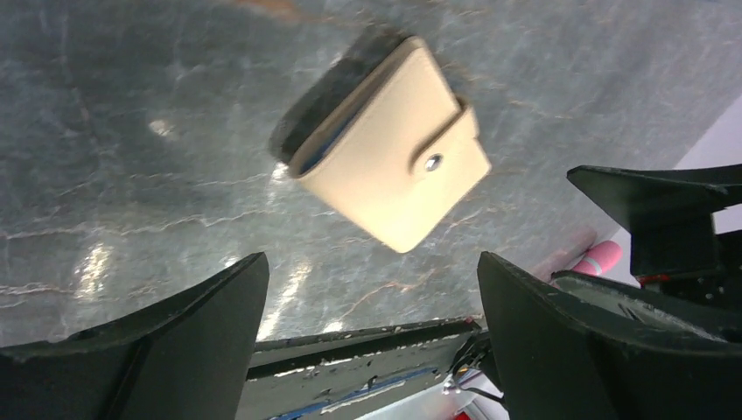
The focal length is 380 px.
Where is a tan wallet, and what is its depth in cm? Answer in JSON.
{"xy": [390, 161], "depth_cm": 17.2}
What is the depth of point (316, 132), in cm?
15.9
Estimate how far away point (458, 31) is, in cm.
17.5
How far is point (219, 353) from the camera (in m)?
0.100
